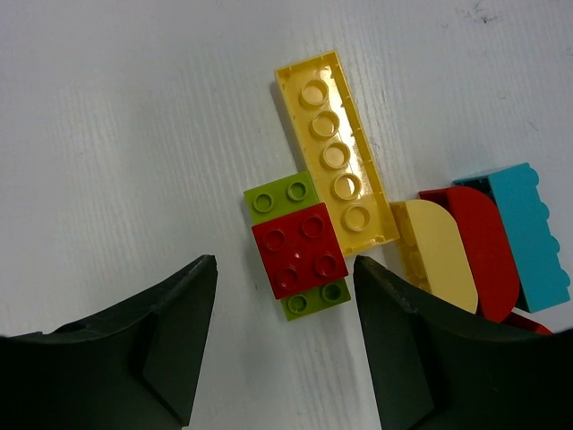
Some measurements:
Q1. Looking through the back of a transparency of this image, is the red square brick seen at (297,250) on the right or left of the cyan brick seen at (527,236)?
A1. Right.

Q2. If objects in the photo were listed from top to bottom, which of the red square brick seen at (297,250) or the legos would come later?
A2. The red square brick.

Q3. If the red square brick seen at (297,250) were in the middle of the frame, which direction, left or right, would the camera turn to put the cyan brick seen at (527,236) there instead?
A3. Right.

